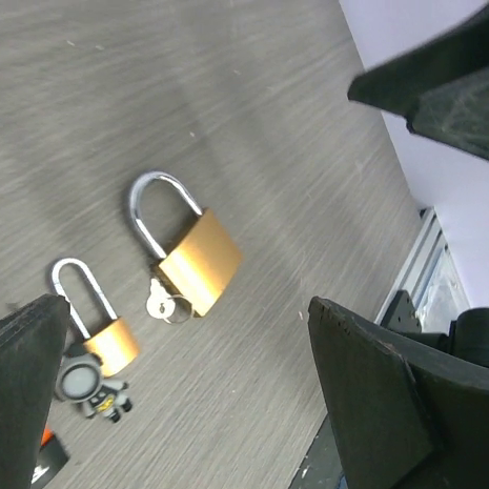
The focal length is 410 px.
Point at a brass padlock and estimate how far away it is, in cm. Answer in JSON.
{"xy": [200, 267], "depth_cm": 28.9}
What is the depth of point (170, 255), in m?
0.277
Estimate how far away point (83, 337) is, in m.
0.238
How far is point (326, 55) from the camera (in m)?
0.499
